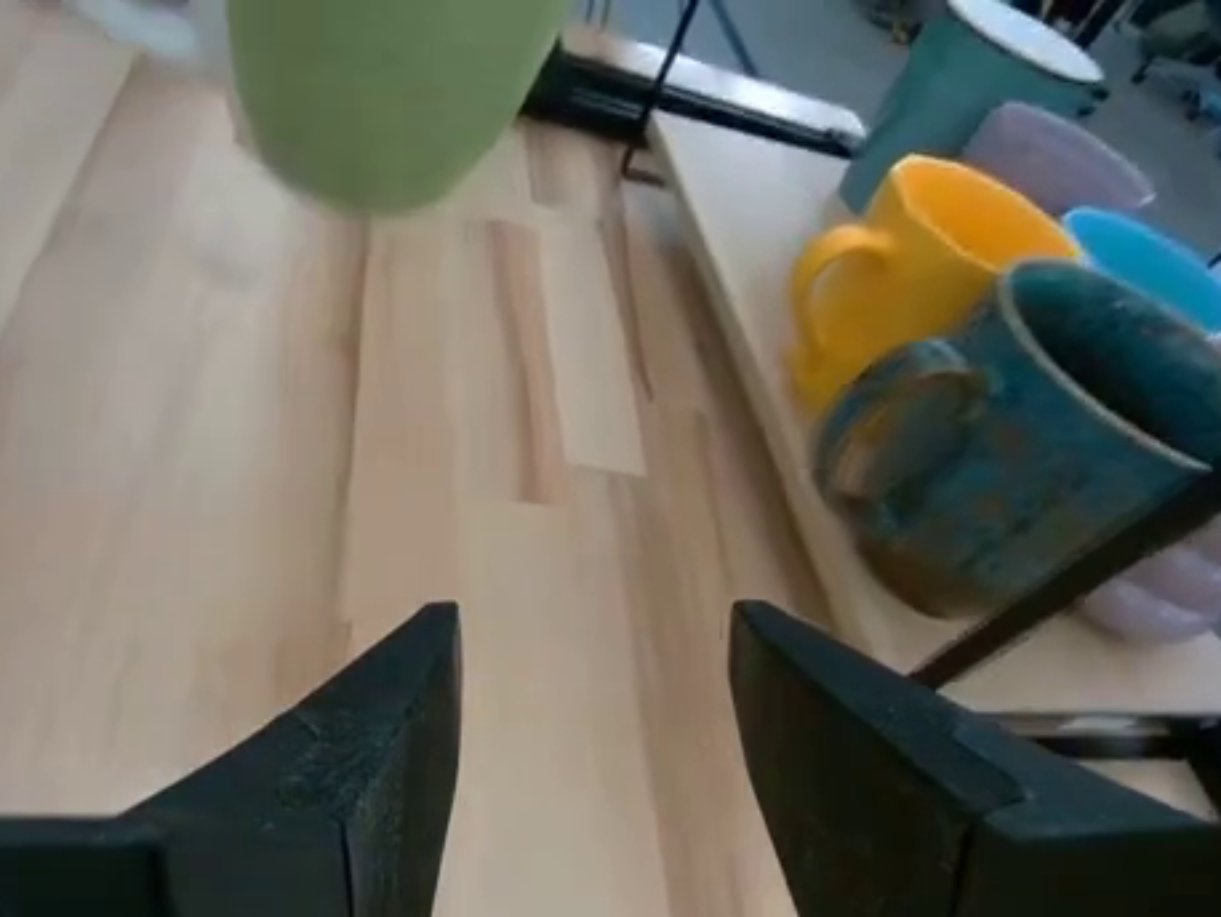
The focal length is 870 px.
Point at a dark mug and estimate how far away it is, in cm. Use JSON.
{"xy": [1019, 427], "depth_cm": 26.0}
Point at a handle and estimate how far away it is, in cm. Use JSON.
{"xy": [923, 363], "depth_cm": 25.6}
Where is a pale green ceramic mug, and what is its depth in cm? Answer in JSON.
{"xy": [374, 83], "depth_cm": 16.3}
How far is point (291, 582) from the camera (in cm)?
30.8
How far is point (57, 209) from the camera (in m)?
0.388
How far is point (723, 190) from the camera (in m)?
0.506
